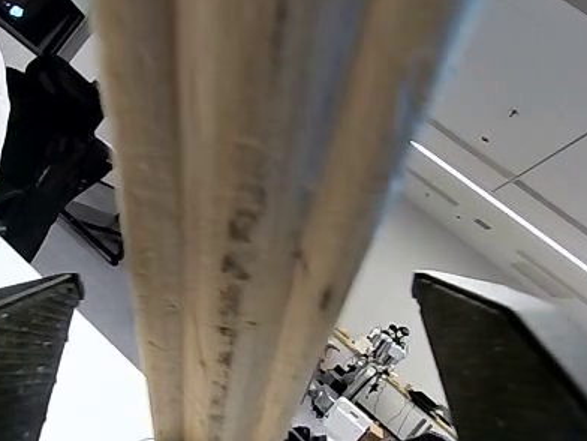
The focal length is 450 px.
Query: What distance is the surface at column 297, row 264 from the camera at?
Result: Roughly 71 millimetres
Query: In terms of depth, which comes first from the camera: the surface at column 259, row 408 or the surface at column 63, row 314?
Result: The surface at column 63, row 314
Query: Which lies at a shorter distance from the camera: the surface at column 364, row 162 or the surface at column 204, row 333?
Result: The surface at column 364, row 162
Query: From the camera's point of view, is the surface at column 255, row 210 more than 80 millimetres away?
Result: Nope
Query: So is the surface at column 151, row 317 further from the camera than 50 millimetres, would you say?
Result: Yep
